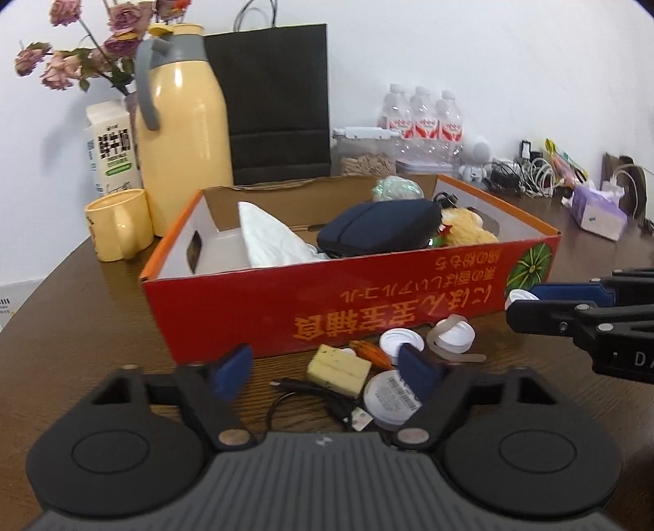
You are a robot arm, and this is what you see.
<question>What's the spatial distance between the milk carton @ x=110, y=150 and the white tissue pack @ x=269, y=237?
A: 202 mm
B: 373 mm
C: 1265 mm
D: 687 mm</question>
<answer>B</answer>
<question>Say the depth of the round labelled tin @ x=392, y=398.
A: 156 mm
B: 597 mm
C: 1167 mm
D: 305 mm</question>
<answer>A</answer>
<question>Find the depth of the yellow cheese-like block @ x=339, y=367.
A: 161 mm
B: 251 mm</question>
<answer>A</answer>
